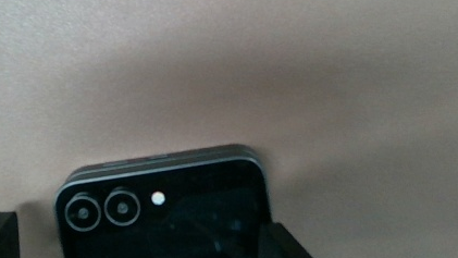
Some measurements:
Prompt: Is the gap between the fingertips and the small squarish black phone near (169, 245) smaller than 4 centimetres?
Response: yes

